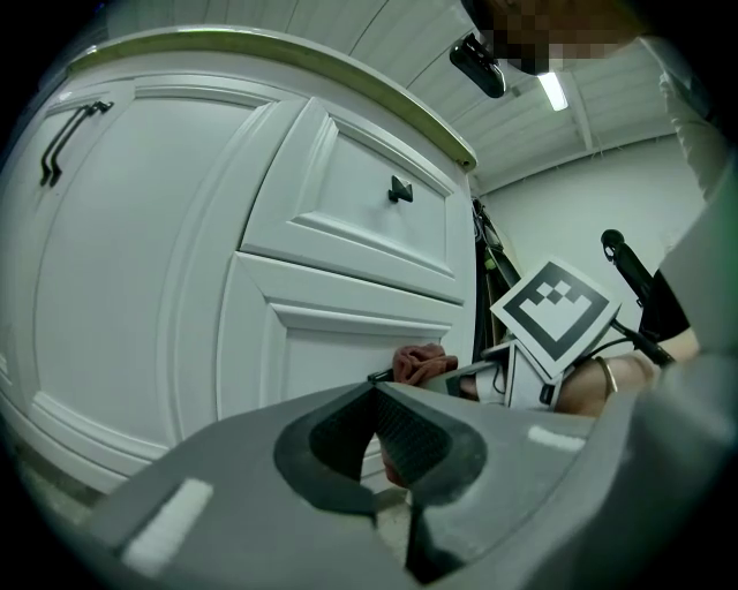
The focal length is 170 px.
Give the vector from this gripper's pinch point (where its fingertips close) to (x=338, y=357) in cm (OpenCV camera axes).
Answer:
(-3.6, 0.3, 4.1)

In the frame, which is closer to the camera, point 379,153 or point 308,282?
point 308,282

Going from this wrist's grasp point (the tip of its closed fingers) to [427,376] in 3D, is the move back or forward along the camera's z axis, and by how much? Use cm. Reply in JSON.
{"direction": "forward", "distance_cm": 3.4}

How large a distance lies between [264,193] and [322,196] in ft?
0.175

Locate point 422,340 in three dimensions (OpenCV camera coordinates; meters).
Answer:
(0.067, 0.056, 0.208)

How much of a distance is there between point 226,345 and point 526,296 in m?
0.211

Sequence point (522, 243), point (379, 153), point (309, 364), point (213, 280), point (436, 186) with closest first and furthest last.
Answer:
point (213, 280) → point (309, 364) → point (379, 153) → point (436, 186) → point (522, 243)

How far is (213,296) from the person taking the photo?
10.1 cm

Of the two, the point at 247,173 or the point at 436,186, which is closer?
the point at 247,173

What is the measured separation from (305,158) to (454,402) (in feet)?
0.751

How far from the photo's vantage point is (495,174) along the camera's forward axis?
6.460 ft

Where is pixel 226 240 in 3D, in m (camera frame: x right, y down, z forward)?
(-0.109, -0.043, 0.107)

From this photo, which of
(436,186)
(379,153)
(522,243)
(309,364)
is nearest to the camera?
(309,364)

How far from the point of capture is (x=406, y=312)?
18.9 centimetres

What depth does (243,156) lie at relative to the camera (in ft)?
0.367

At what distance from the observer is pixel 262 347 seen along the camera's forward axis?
0.115m

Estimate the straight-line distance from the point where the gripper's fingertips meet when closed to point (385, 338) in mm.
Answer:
71

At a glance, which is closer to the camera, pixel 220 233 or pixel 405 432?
pixel 405 432

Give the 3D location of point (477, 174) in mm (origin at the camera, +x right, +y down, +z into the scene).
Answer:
(1655, -1851, 2070)

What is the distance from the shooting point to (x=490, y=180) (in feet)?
6.736

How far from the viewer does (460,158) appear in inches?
11.76

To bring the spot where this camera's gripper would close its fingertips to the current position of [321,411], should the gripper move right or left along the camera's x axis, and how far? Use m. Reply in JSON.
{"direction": "left", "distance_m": 0.030}

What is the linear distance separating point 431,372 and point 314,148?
0.823 feet

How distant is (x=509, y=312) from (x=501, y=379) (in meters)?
0.046

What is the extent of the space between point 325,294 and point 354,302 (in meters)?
0.028

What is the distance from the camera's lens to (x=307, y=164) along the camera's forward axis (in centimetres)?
14.1

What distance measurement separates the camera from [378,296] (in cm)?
17.1
